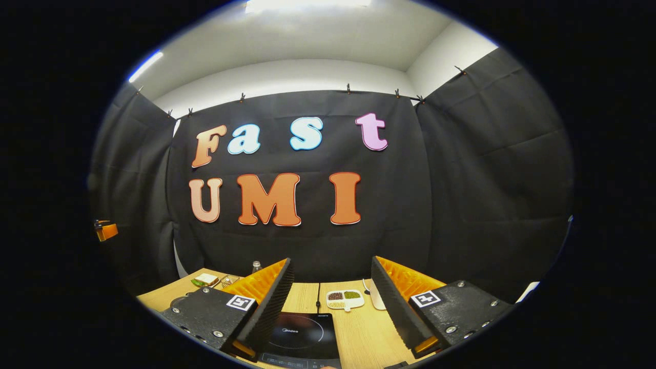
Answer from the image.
From the camera, how far is the spot at 312,185, in mm? Reply in plain English.
Answer: The spot at 312,185 is at a depth of 886 mm.
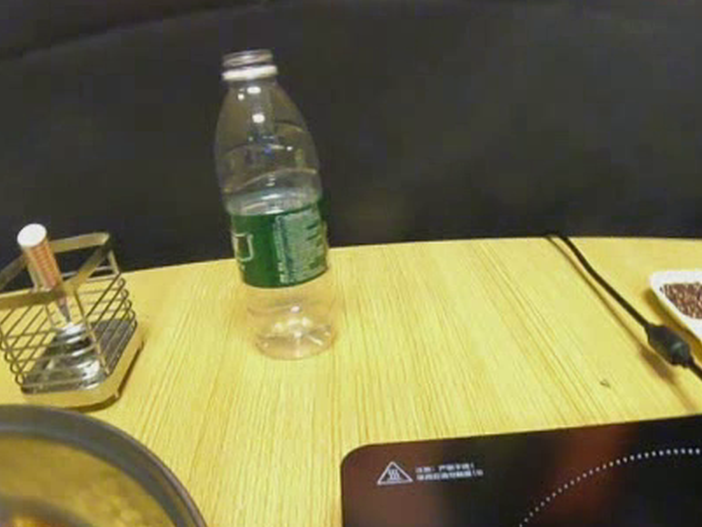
From the camera, how far is the spot at 41,470, in mm? Reply in plain English.
Answer: The spot at 41,470 is at a depth of 204 mm.
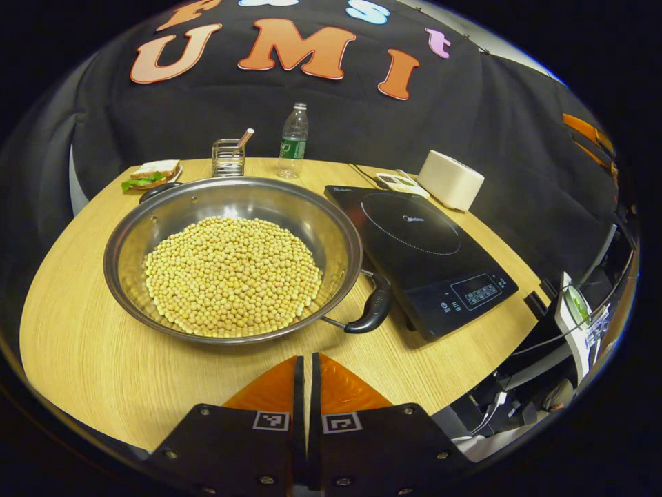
From the camera, how far is the spot at 335,383, in mm? Reply in plain English.
Answer: The spot at 335,383 is at a depth of 105 mm.
